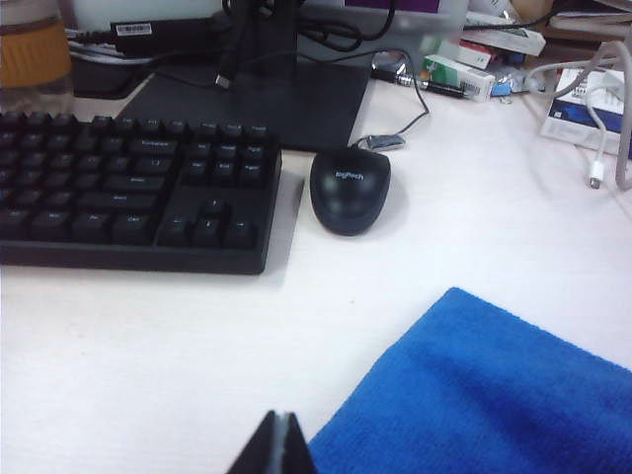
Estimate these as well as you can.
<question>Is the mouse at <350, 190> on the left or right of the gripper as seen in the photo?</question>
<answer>Right</answer>
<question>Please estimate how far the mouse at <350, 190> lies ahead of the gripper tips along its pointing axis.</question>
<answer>0.230 m</answer>
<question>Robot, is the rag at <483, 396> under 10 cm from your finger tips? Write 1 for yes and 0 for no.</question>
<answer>0</answer>
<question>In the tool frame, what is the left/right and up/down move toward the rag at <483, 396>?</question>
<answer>Right 0.079 m; down 0.079 m</answer>
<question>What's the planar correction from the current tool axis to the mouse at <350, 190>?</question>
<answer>Right 0.025 m; down 0.045 m</answer>
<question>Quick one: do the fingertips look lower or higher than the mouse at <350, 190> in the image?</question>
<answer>Lower</answer>
